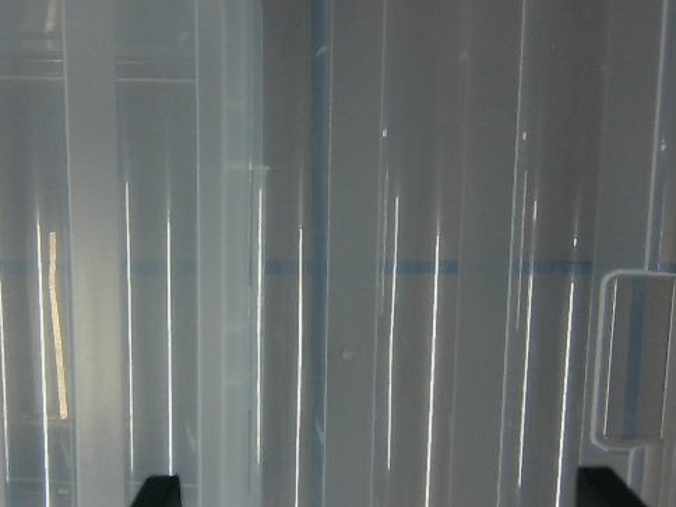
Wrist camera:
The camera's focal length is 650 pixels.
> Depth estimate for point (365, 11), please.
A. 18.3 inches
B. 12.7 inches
A.
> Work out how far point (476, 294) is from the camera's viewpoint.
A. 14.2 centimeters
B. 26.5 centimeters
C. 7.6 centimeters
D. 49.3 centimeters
D.
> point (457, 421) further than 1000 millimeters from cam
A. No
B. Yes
A.
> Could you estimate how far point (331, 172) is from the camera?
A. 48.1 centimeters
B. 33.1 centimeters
A.
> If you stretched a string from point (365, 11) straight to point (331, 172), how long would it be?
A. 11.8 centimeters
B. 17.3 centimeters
A.
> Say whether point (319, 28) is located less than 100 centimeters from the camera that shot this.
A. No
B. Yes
B.
